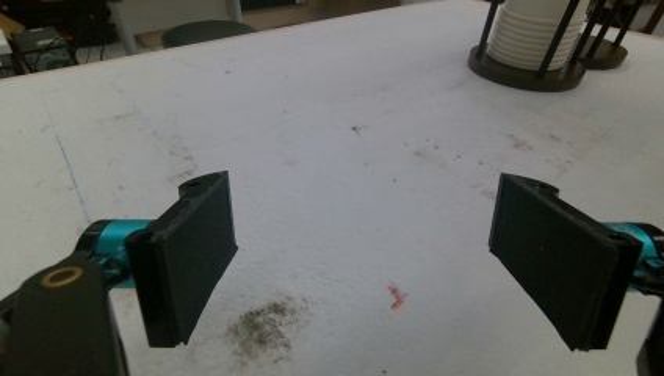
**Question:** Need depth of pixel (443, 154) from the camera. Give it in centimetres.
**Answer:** 22.9 centimetres

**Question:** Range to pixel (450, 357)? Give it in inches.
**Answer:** 4.9 inches

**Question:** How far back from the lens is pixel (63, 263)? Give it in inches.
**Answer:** 2.6 inches

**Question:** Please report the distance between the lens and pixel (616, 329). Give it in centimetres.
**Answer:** 13.5 centimetres

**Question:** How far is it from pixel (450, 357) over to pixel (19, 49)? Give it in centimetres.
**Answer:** 170.6 centimetres

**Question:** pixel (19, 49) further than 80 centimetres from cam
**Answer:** yes

